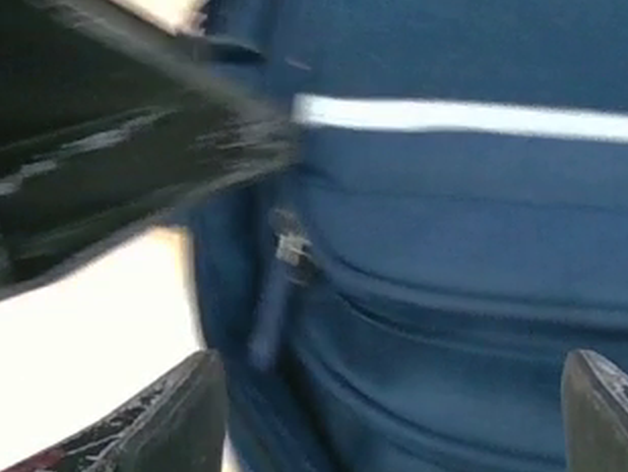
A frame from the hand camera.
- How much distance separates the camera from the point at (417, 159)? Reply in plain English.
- The camera is separated from the point at (417, 159) by 236 mm.
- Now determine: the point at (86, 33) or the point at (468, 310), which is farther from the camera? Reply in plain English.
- Out of the point at (86, 33) and the point at (468, 310), the one further from the camera is the point at (468, 310).
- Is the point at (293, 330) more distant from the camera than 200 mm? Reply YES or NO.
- YES.
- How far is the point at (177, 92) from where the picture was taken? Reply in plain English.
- The z-distance from the camera to the point at (177, 92) is 201 mm.
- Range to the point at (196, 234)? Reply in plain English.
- The estimated depth of the point at (196, 234) from the camera is 286 mm.
